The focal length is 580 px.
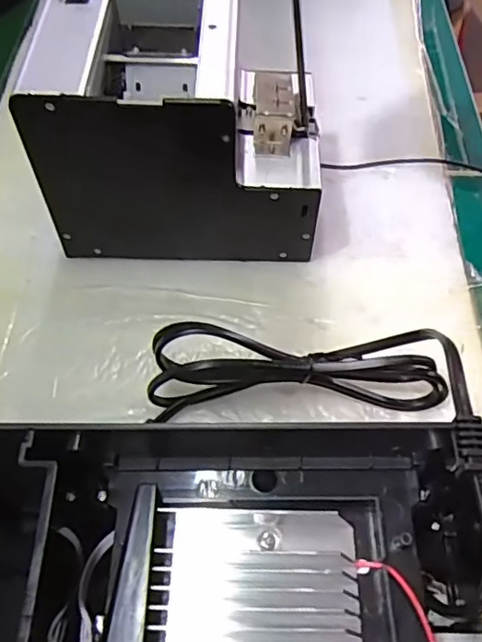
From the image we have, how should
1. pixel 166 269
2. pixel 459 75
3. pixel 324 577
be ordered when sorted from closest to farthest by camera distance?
pixel 324 577 < pixel 166 269 < pixel 459 75

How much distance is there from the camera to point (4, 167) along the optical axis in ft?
1.58

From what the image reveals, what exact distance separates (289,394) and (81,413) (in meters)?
0.13

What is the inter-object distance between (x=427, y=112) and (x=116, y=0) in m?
0.29

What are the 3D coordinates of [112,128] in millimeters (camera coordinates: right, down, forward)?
(-73, -110, 331)

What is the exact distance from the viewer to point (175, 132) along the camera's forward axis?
1.090ft

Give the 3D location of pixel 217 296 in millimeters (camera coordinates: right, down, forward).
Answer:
(-16, -18, 414)

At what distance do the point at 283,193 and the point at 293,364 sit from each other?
4.41 inches

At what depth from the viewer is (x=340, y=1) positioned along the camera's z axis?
1.951 feet

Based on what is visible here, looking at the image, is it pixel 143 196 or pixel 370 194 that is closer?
pixel 143 196

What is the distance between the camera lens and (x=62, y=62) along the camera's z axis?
47.1 centimetres

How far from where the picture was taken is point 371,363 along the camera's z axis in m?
0.34

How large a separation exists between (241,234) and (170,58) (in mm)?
122

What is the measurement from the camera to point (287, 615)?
222mm

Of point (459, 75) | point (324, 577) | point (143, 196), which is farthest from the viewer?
point (459, 75)

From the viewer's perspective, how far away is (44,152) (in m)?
0.35

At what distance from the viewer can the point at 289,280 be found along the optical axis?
0.42 meters

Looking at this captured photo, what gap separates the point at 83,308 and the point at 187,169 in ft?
0.41

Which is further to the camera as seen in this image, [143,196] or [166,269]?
[166,269]

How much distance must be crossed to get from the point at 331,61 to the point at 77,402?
0.39 meters

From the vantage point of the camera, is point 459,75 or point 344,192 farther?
point 459,75

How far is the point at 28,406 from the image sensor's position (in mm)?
369

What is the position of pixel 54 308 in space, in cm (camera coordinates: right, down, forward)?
(-13.1, -0.9, 41.2)
